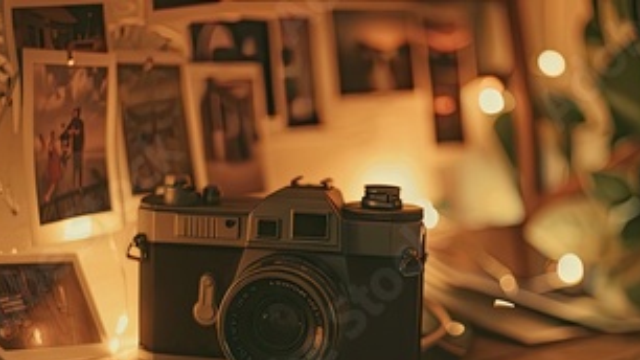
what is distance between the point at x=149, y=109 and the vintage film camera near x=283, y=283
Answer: 0.181m
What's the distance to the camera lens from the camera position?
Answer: 0.893m
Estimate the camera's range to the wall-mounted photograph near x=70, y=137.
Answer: 0.973m
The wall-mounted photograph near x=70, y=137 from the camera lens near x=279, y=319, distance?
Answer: 0.163m
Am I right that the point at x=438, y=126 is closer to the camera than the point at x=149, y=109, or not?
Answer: No
